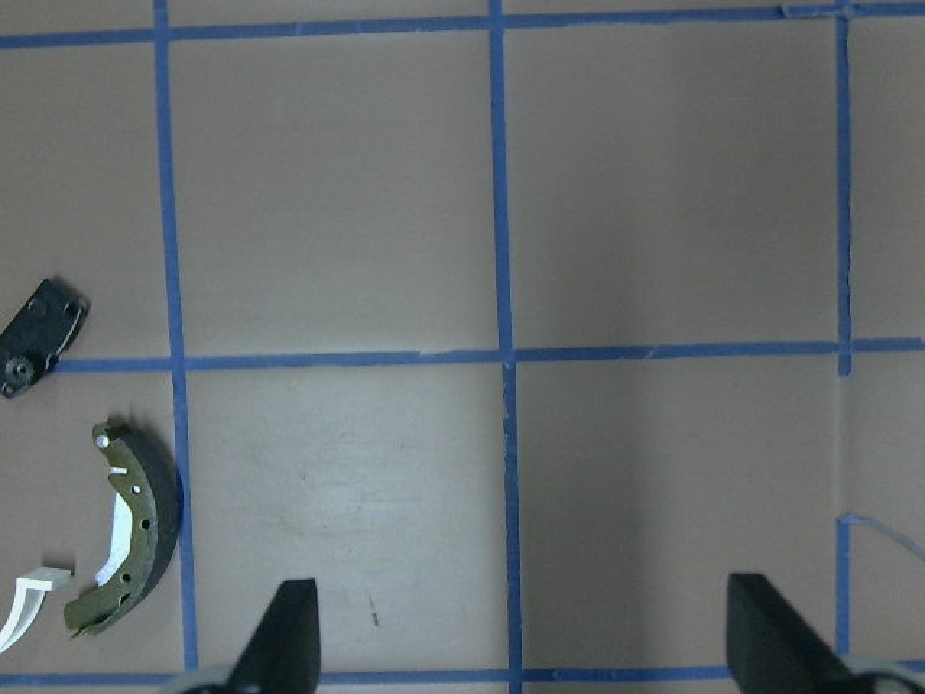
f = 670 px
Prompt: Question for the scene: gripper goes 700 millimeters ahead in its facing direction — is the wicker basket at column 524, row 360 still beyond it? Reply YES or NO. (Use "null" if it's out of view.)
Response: null

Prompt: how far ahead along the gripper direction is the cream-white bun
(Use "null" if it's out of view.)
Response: null

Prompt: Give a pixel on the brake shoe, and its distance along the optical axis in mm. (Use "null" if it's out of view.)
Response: column 138, row 529, 471 millimeters

